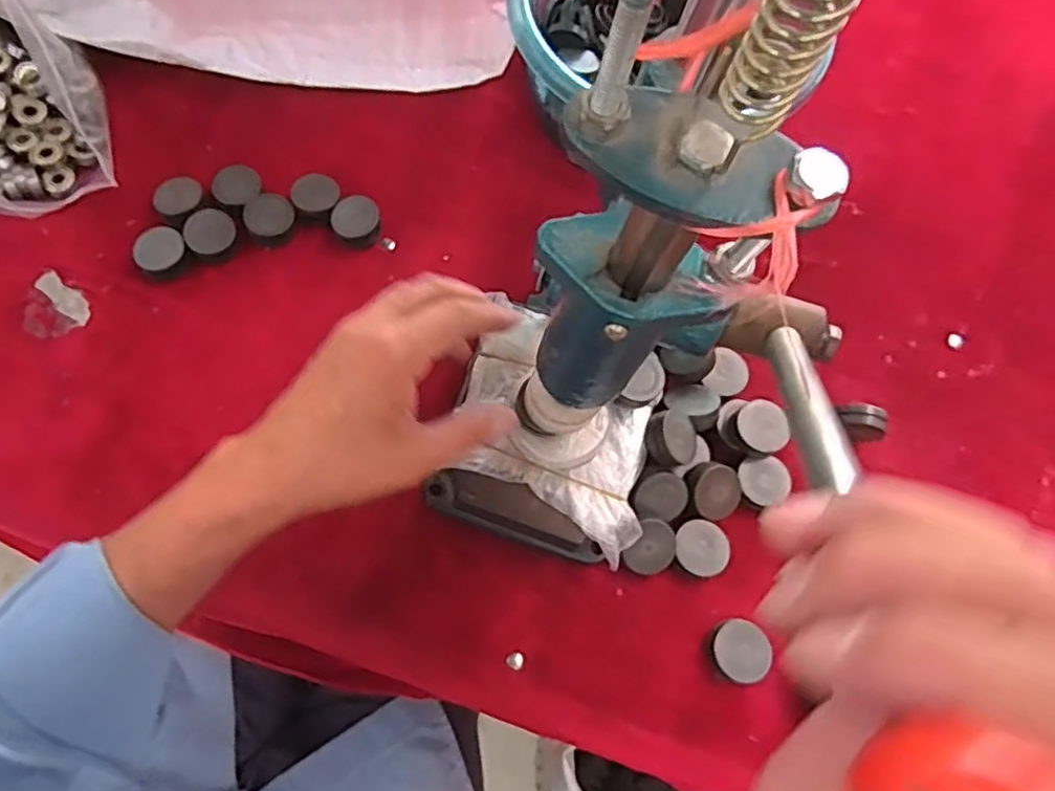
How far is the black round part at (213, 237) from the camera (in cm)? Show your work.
Edges: (181, 233), (238, 233)
Physical size: about 3.8 cm
Apparent size = 238 - 181 = 57 px
Focal length: about 680 px
Depth = focal length * physical size / apparent size = 680 * 3.8 / 57 = 45.3 cm
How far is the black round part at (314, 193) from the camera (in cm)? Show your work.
Edges: (288, 194), (341, 194)
Physical size: about 3.7 cm
Apparent size = 341 - 288 = 53 px
Depth = focal length * physical size / apparent size = 680 * 3.7 / 53 = 47.5 cm
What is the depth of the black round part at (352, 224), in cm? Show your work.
Edges: (355, 194), (355, 247)
Physical size: about 3.7 cm
Apparent size = 247 - 194 = 53 px
Depth = focal length * physical size / apparent size = 680 * 3.7 / 53 = 47.5 cm
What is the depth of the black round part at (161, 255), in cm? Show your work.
Edges: (131, 252), (186, 252)
Physical size: about 3.7 cm
Apparent size = 186 - 131 = 55 px
Depth = focal length * physical size / apparent size = 680 * 3.7 / 55 = 45.7 cm
